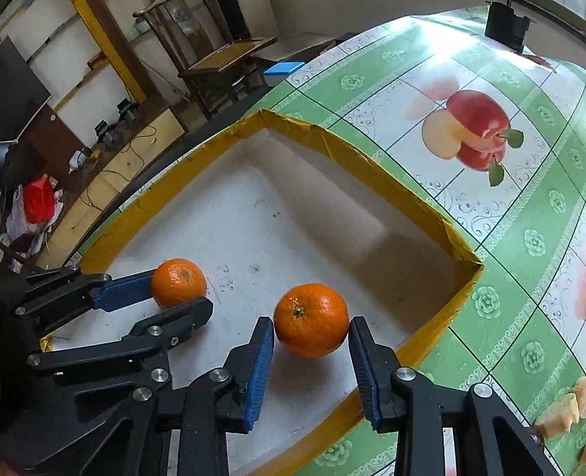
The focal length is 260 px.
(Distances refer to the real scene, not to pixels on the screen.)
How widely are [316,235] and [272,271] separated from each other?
0.035m

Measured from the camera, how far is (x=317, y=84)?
8.26 inches

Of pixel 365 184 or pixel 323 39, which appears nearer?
pixel 365 184

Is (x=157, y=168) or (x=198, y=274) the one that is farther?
(x=157, y=168)

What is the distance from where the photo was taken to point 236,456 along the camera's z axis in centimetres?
11.2

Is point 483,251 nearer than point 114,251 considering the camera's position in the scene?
Yes

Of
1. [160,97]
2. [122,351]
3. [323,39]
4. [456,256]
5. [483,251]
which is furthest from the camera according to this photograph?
[160,97]

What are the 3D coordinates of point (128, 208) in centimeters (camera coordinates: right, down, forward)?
(-12.2, -2.4, 16.6)

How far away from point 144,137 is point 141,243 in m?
1.448

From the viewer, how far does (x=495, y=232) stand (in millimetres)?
139

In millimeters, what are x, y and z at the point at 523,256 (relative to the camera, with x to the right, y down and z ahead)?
(156, 9, 126)

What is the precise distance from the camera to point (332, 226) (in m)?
0.163

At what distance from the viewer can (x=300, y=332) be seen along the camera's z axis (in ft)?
0.353

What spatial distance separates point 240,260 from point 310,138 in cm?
9.0

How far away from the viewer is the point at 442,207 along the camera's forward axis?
6.16 inches

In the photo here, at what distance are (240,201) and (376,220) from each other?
0.096m

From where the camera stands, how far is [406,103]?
0.177 meters

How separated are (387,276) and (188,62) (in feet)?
5.494

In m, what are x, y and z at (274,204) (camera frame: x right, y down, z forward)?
(-0.013, -0.023, 0.179)

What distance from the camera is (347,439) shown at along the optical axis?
0.108 meters

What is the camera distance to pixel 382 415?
0.189ft

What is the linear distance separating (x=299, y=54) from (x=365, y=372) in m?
1.210

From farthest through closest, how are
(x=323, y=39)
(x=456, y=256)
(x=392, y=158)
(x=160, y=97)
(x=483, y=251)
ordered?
(x=160, y=97) → (x=323, y=39) → (x=392, y=158) → (x=483, y=251) → (x=456, y=256)
